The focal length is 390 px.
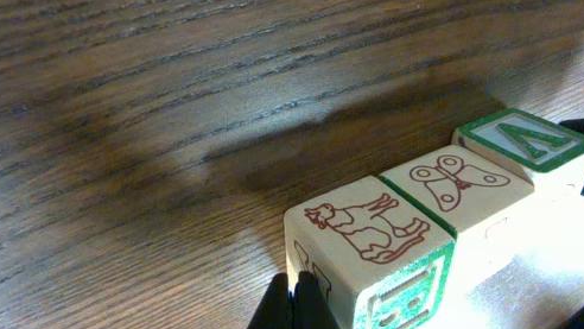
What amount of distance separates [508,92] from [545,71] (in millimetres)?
20

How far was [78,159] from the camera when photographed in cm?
6.8

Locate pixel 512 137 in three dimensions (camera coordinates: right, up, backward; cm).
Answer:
(6.6, 0.8, -11.4)

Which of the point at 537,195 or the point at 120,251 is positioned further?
the point at 537,195

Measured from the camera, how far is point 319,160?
0.323 feet

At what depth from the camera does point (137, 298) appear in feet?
0.295

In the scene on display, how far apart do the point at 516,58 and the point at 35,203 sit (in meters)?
0.135

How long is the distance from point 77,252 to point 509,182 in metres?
0.105

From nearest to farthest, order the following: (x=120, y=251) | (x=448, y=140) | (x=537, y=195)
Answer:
(x=120, y=251) < (x=537, y=195) < (x=448, y=140)

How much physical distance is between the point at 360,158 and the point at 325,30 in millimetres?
38

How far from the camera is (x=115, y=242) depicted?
8.0 centimetres

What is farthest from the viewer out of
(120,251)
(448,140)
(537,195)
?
(448,140)

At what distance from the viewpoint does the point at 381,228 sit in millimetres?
91

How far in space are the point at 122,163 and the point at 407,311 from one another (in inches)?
2.81

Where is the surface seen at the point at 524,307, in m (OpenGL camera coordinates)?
(0.162, -0.099, -0.267)

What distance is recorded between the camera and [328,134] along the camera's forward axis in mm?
96

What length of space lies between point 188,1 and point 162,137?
2.5cm

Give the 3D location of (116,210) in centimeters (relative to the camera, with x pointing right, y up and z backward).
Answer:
(-3.5, -0.9, -7.7)

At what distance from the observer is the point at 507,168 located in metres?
0.107

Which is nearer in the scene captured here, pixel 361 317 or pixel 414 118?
pixel 361 317

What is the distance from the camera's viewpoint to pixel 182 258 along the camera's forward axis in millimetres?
91

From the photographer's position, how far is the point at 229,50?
73mm
